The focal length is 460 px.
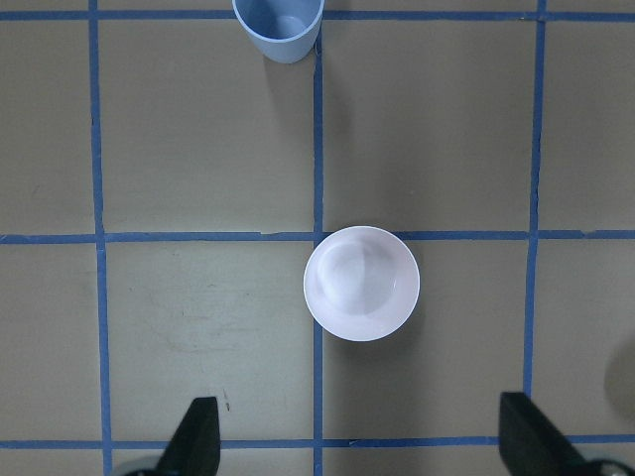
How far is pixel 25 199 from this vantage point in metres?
0.484

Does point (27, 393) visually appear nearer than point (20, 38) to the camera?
No

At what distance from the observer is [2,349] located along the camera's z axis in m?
0.497

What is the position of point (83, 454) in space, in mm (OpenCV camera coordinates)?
(-266, 240, 508)

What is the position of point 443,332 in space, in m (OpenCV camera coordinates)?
(0.128, 0.105, 0.509)

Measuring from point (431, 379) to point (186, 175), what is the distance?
346 millimetres

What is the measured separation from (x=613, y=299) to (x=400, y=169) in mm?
277

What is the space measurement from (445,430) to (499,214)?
0.247 metres

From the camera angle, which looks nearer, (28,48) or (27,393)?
(28,48)

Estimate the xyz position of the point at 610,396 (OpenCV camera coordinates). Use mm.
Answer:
(320, 179, 520)

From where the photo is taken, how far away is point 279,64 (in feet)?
1.579

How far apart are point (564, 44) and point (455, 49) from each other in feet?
0.373

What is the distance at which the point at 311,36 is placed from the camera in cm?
42.6

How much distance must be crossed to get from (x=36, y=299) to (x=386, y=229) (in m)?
0.381

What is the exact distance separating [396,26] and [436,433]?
0.442m

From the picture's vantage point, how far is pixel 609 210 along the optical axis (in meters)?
0.500

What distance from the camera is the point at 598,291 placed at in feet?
1.668

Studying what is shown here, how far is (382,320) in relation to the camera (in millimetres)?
480

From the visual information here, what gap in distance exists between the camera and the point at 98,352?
50.1 cm

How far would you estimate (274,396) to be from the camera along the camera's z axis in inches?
20.04
